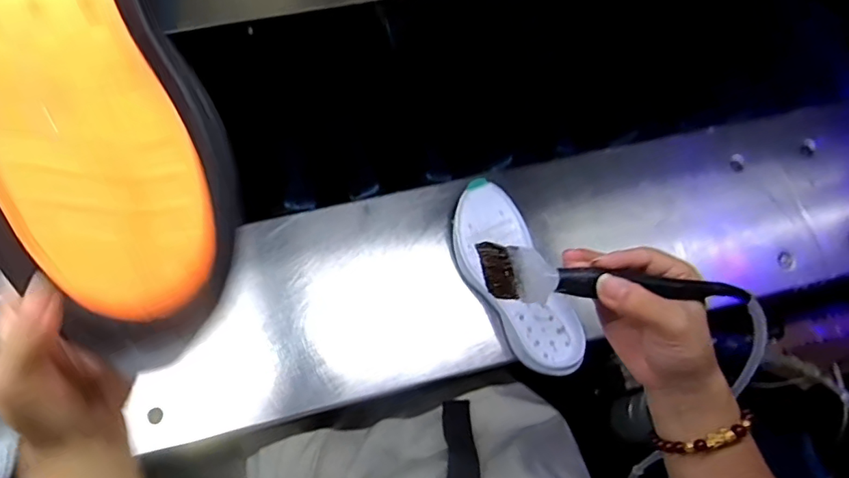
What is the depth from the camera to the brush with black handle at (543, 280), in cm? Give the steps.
Edge pixels: (478, 257), (747, 302)
Actual size across the view ≈ 17.0 cm
Apparent size = √((747 - 478)² + (302 - 257)²) = 273 px
Focal length ≈ 510 px
Distance from the camera = focal length · actual size / apparent size = 510 · 17.0 / 273 = 31.8 cm
